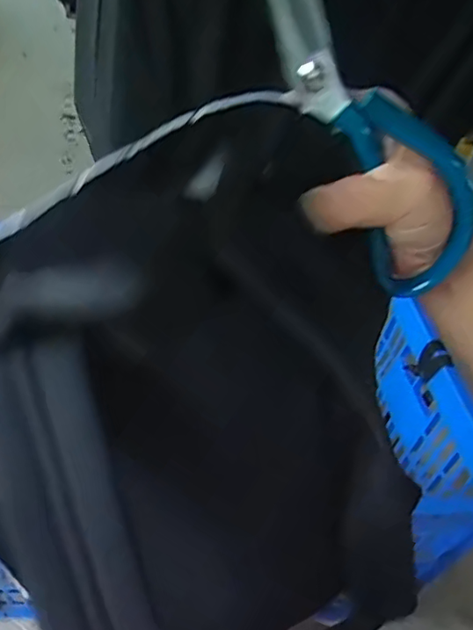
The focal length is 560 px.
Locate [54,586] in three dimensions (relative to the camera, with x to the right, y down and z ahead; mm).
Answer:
(-71, 107, 199)

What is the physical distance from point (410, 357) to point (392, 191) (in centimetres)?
83.9

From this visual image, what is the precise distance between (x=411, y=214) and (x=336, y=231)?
0.033 m

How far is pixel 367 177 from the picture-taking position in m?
0.271

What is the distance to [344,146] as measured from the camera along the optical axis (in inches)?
10.71

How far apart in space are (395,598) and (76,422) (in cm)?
32.4

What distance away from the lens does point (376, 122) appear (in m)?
0.273

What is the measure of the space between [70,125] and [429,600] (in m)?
2.199

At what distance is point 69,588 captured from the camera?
7.86 inches

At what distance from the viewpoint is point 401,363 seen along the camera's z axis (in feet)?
3.602

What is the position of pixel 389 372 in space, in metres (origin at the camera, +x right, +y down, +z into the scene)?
(0.298, 0.122, 1.154)

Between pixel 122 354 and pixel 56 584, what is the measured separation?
9.6 centimetres

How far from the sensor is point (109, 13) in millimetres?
1835

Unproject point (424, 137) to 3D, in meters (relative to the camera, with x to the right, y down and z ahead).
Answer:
(0.078, -0.072, 0.269)

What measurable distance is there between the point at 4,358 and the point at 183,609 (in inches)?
7.98

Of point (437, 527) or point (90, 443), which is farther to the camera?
point (437, 527)

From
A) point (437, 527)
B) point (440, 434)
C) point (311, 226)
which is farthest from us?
point (440, 434)

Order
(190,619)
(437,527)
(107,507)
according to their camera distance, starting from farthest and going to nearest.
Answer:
(437,527)
(190,619)
(107,507)

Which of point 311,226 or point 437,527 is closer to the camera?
point 311,226

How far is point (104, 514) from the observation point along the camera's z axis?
0.672 ft

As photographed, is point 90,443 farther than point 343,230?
No

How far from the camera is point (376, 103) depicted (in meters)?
0.268

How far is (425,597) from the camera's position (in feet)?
3.568
